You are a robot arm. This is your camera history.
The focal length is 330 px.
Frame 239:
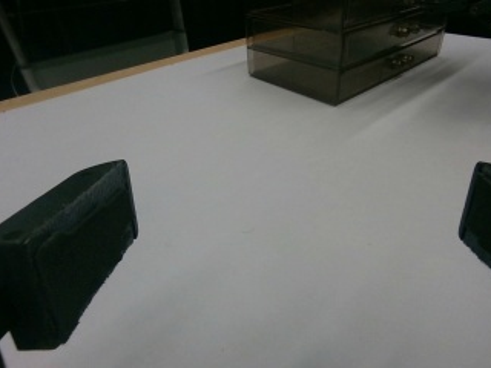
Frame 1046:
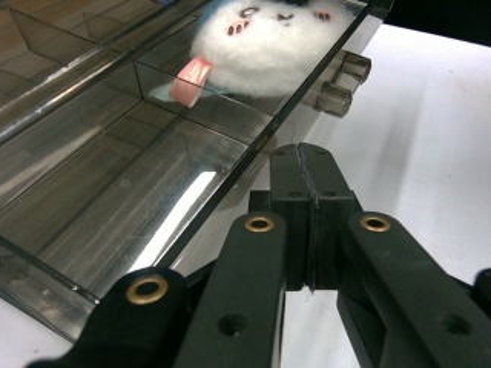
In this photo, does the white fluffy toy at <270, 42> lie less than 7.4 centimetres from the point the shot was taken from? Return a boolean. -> false
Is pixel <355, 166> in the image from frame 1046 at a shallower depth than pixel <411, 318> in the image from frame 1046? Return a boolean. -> false
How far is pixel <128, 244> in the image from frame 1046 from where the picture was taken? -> Roughly 17.5 centimetres from the viewpoint.
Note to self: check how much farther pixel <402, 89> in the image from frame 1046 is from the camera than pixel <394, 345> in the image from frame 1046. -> Roughly 21.1 centimetres farther from the camera.
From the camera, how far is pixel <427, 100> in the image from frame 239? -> 33.2 centimetres from the camera.
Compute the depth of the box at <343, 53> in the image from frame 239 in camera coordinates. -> I'd say 29.7 centimetres.
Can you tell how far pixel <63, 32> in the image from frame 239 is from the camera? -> Its depth is about 162.5 centimetres.
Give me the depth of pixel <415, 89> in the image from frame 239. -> Roughly 35.6 centimetres.
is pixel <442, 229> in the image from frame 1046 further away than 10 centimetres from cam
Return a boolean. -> true
